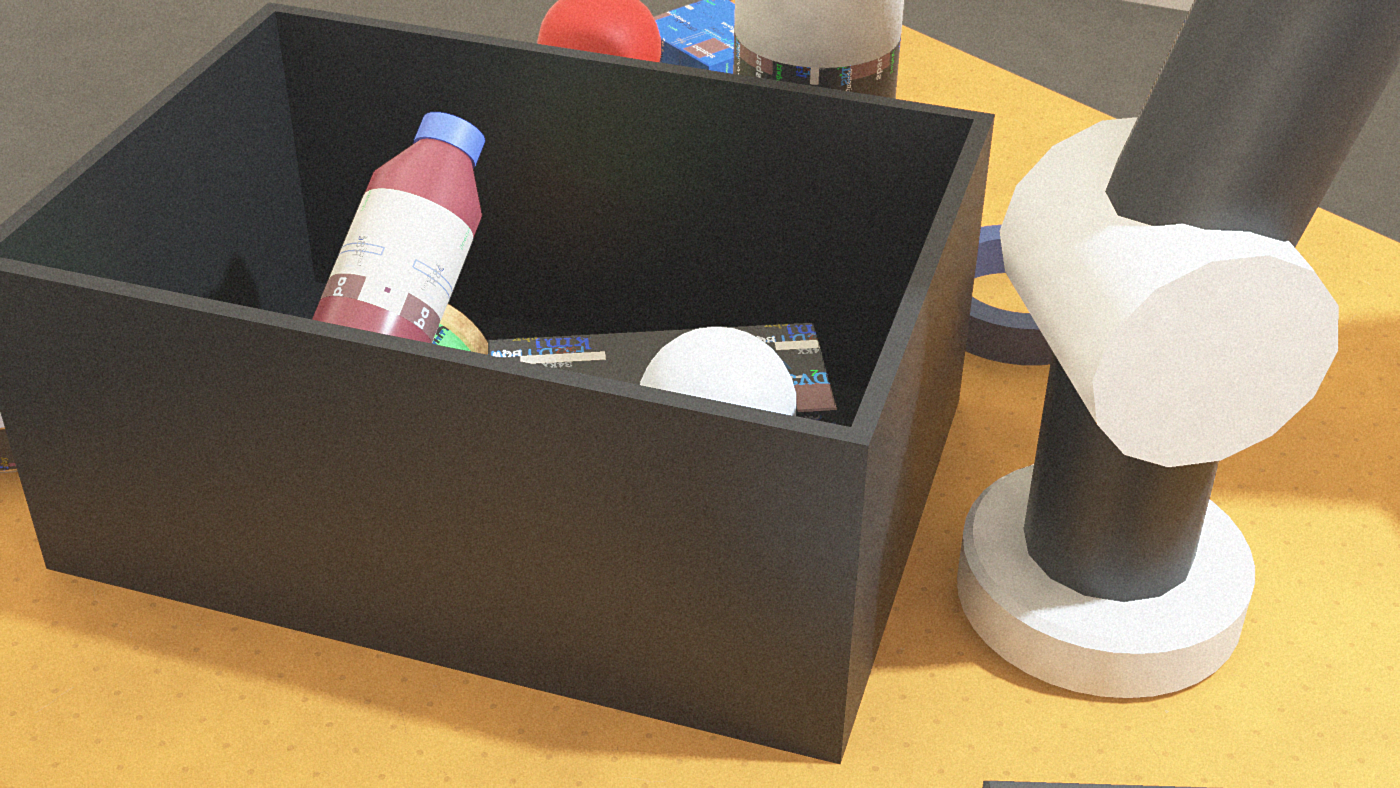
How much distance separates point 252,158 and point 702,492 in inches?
14.77

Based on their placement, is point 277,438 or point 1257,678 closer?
point 277,438

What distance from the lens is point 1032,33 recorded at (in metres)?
3.33

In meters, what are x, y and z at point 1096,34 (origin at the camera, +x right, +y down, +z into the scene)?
(0.754, -0.684, 3.329)

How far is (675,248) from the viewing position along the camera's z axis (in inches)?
35.86

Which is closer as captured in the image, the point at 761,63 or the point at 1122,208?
the point at 1122,208

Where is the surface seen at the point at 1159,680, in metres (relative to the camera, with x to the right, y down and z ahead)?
(0.196, 0.122, 0.747)

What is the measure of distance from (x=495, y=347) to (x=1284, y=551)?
0.39 m

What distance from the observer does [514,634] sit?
740 mm

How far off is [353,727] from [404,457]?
0.413ft

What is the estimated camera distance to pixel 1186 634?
73.9cm

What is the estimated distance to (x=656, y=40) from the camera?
115.2 cm

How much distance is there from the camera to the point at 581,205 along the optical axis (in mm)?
913

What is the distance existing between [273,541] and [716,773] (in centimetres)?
21.4

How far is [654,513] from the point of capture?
674mm

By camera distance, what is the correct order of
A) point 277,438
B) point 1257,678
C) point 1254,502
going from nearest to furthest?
1. point 277,438
2. point 1257,678
3. point 1254,502

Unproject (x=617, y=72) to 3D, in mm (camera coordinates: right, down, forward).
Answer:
(-41, -158, 860)

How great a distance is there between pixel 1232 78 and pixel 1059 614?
245mm

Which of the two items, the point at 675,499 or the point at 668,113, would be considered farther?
the point at 668,113

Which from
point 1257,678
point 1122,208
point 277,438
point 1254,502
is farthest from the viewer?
point 1254,502

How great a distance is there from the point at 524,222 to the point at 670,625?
30.1cm

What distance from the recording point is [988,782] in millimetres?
701

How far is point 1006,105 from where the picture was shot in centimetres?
118.6
